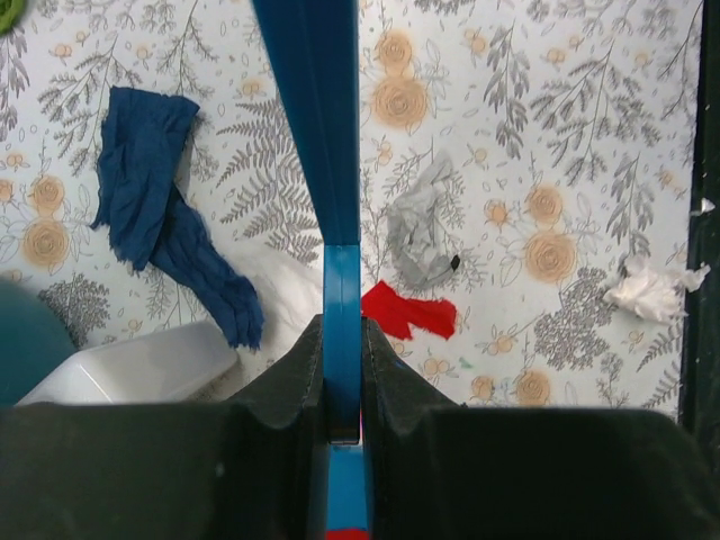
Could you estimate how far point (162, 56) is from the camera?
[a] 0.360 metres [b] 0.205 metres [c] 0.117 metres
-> [a]
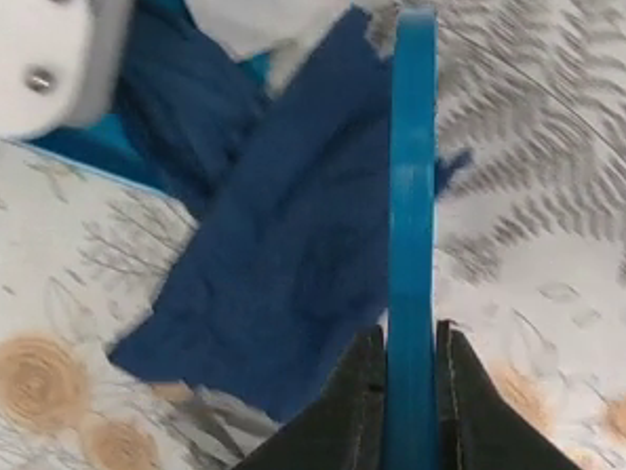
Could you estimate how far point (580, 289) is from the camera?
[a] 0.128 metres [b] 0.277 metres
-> [b]
